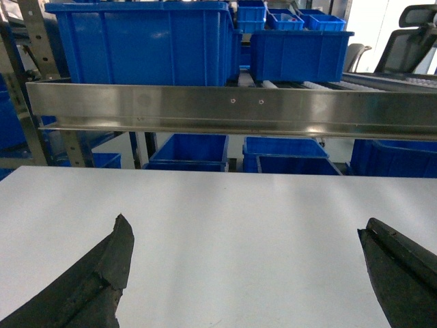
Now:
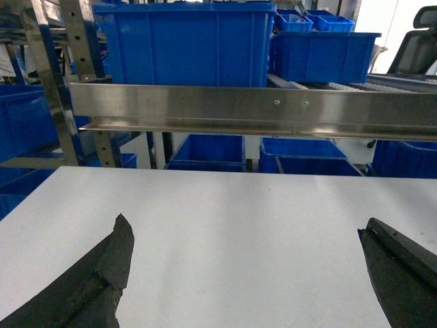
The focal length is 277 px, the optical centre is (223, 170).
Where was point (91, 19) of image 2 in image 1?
[53, 18]
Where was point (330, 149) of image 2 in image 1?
[314, 148]
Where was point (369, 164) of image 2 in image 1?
[348, 163]
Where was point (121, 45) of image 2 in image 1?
[77, 44]
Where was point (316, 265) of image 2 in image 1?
[256, 263]
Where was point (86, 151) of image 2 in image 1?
[56, 151]
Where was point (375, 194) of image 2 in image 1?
[331, 192]
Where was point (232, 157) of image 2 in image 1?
[215, 156]
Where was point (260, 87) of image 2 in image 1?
[216, 85]
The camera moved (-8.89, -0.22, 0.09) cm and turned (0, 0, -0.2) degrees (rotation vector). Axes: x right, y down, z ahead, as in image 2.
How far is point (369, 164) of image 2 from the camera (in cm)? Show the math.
Match in image 1: (348, 163)
Lens distortion: small
Without the rotation = (348, 163) rotated by (0, 0, 0.2) degrees = (348, 163)
Parallax in x = 348 - 369 = -21 px
Pixels from centre = 348 - 223 = 125 px
Depth = (focal length * move right - pixels from centre * move ahead) / parallax = (277 * (-8.89) - 125 * 0.09) / (-21) = (-2462.53 - 11.25) / (-21) = -2473.78 / (-21) = 117.8 cm
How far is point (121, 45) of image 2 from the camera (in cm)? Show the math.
Match in image 1: (77, 44)
Lens distortion: small
Without the rotation = (77, 44) rotated by (0, 0, 0.2) degrees = (77, 43)
Parallax in x = 77 - 121 = -44 px
Pixels from centre = 77 - 223 = -146 px
Depth = (focal length * move right - pixels from centre * move ahead) / parallax = (277 * (-8.89) - (-146) * 0.09) / (-44) = (-2462.53 - (-13.14)) / (-44) = -2449.39 / (-44) = 55.7 cm
